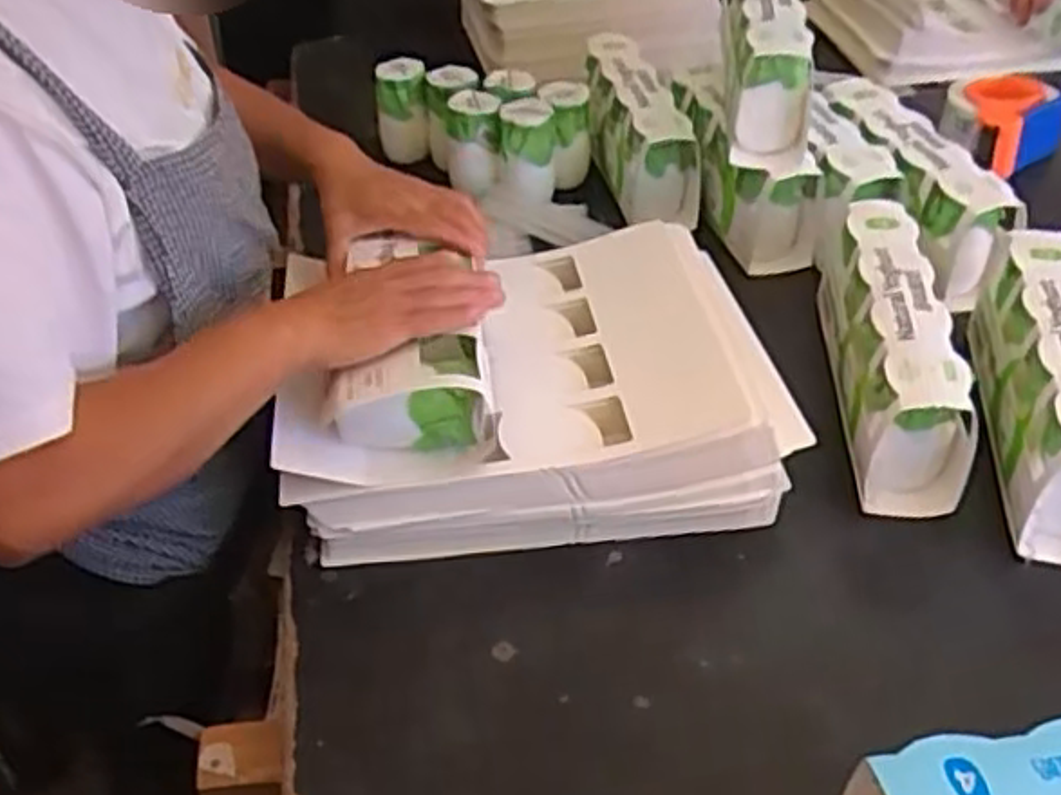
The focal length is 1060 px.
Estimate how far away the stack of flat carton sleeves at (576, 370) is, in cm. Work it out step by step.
Endpoints: (271, 466), (804, 416)
Physical span ≈ 41.0 cm
Span in the image = √((804 - 271)² + (466 - 416)²) = 535 px
Depth = focal length × physical span / span in the image = 1060 × 41.0 / 535 = 81.2 cm
